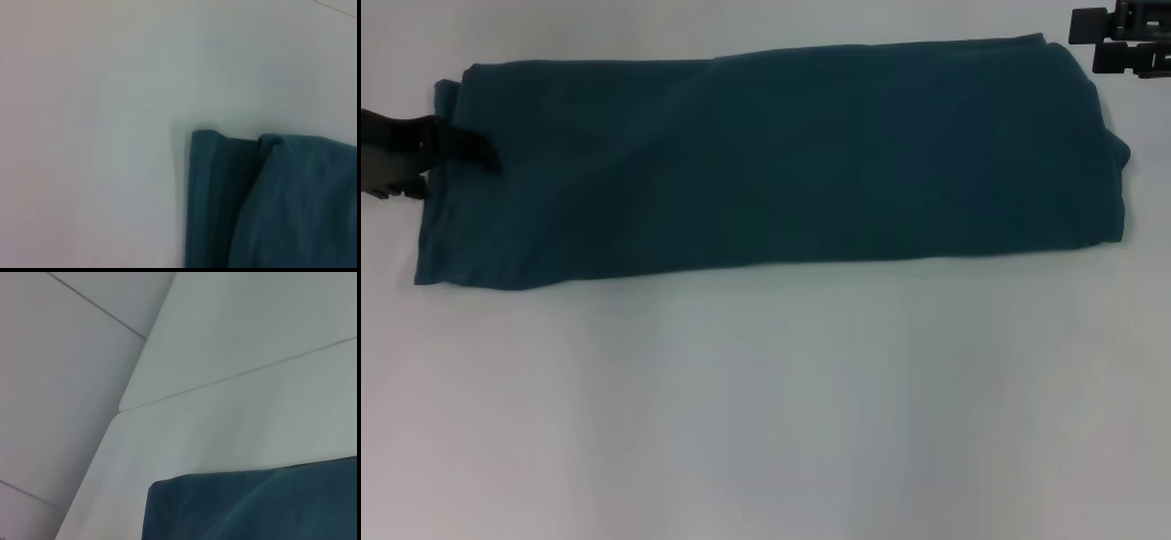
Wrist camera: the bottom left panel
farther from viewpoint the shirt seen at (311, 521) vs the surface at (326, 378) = the surface at (326, 378)
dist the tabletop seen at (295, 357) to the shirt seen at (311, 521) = 22.2 cm
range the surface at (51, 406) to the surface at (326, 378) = 64.8 cm
